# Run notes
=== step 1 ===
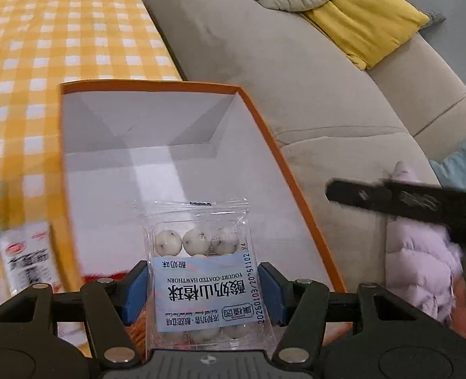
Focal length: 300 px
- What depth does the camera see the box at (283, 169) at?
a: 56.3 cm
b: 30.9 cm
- b
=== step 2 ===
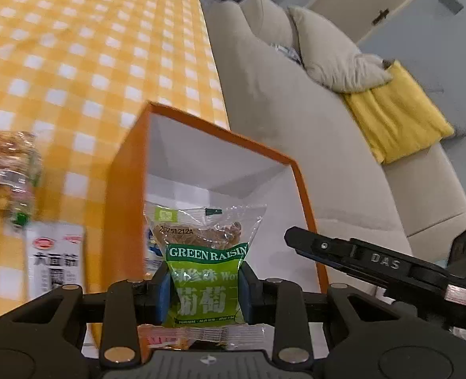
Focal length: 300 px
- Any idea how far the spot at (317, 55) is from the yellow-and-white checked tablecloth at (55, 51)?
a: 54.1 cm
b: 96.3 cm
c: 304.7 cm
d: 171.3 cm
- b
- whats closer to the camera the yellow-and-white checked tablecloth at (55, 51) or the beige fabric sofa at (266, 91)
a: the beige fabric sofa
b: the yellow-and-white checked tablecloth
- b
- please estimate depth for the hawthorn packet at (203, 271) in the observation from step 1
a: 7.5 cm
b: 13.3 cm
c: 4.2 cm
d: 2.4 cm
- b
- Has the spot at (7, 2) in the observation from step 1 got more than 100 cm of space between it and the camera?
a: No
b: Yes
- a
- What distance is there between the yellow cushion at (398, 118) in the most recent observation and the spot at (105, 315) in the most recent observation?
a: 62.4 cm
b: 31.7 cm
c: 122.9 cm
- c
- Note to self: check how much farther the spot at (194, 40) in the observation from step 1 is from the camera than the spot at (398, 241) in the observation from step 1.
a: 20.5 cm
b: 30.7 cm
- b
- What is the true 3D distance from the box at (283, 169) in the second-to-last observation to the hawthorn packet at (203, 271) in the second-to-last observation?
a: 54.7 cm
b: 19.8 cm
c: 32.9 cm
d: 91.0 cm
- b
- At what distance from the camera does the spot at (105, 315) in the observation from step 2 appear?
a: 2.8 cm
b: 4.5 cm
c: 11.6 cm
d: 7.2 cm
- d
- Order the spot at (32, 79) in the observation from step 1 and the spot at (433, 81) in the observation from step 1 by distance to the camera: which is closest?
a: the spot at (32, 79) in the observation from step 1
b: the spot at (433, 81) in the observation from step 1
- a
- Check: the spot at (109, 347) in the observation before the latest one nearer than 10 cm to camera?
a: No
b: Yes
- b
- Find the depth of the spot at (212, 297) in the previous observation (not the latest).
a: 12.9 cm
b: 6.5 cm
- a
